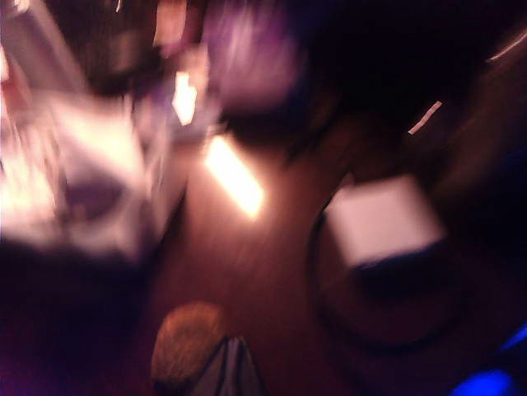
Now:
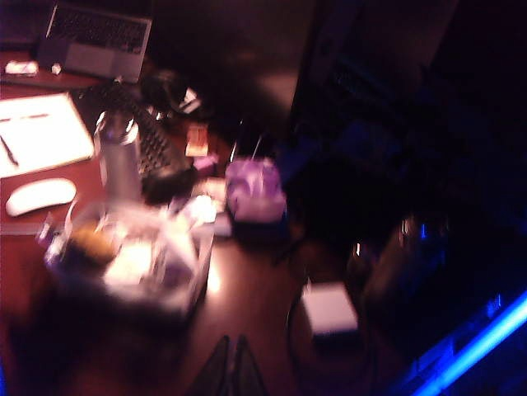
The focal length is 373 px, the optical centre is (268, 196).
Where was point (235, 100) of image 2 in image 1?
out of view
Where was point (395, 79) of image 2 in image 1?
out of view
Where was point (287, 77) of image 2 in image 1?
out of view
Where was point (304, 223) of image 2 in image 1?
[337, 90]
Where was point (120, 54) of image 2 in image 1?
out of view
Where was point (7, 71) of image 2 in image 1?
out of view
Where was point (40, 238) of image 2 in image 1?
out of view
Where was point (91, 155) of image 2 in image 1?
hidden
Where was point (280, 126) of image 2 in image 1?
out of view
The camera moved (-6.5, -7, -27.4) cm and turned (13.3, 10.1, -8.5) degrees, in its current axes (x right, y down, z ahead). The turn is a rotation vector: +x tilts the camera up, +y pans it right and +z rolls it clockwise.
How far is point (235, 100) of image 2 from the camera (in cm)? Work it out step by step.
Same point in image 1: out of view, so can't triangulate
Depth by eye ≈ 91.7 cm
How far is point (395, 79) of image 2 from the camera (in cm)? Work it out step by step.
Same point in image 1: out of view, so can't triangulate
Depth by eye ≈ 118.4 cm
